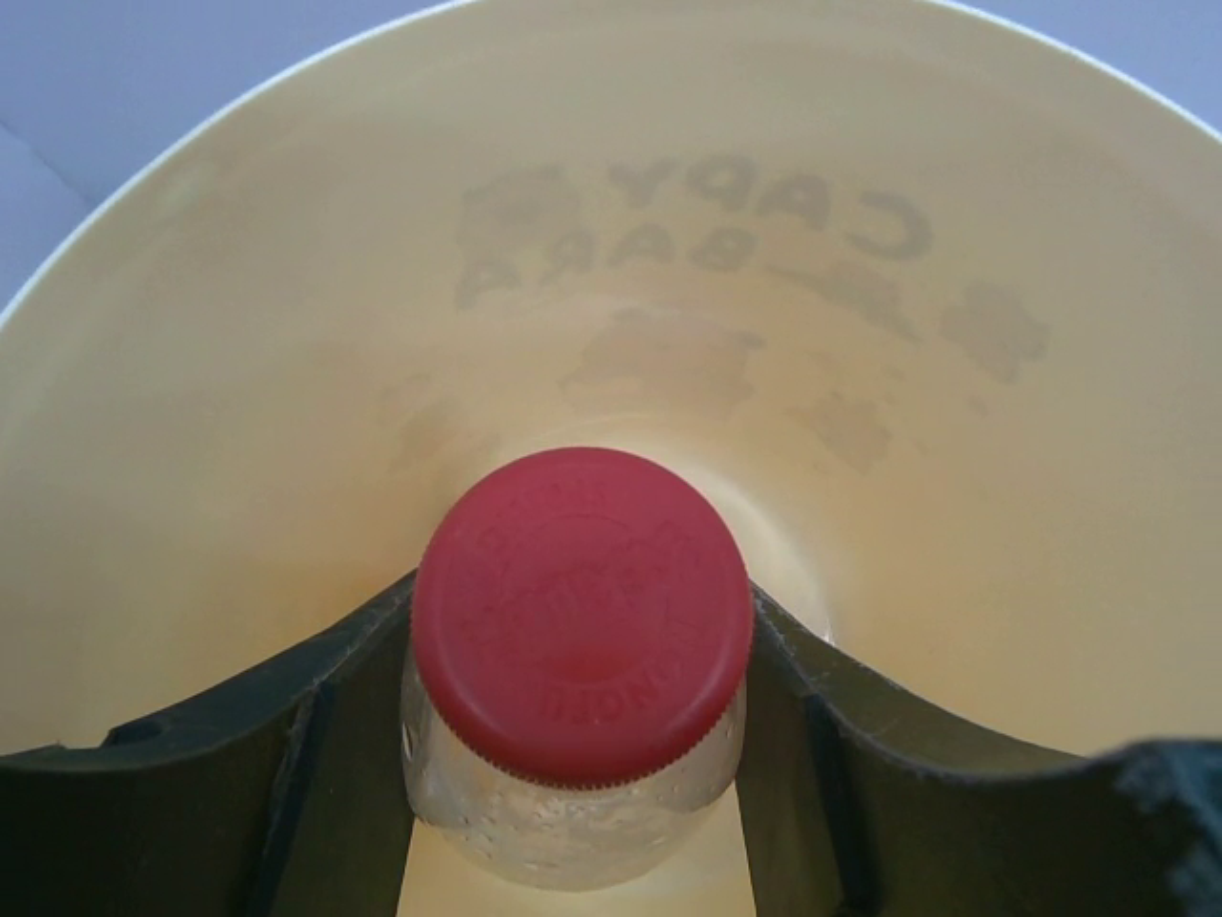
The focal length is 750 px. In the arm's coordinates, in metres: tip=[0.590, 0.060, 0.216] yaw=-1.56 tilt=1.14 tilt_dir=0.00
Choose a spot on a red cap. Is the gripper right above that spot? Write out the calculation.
Red cap: pixel (583, 616)
Spot straight below the gripper: (582, 587)
Error right in the picture ~ 0.002 m
Error up in the picture ~ -0.010 m
Picture right, in the arm's axes = (cos(yaw), sin(yaw)) = (cos(-1.56), sin(-1.56)) = (0.011, -1.000)
Picture up, in the arm's axes = (-sin(yaw), cos(yaw)) = (1.000, 0.011)
Move = error right * picture right + error up * picture up = 0.002 * (0.011, -1.000) + (-0.010) * (1.000, 0.011) = (-0.010, -0.002) m
Target = tip + move = (0.590, 0.060) + (-0.010, -0.002) = (0.580, 0.058) m
Length of the move = sqrt((-0.010)**2 + (-0.002)**2) = 0.010 m
Lined up (within 0.02 m)? 0.010 < 0.02, so yes
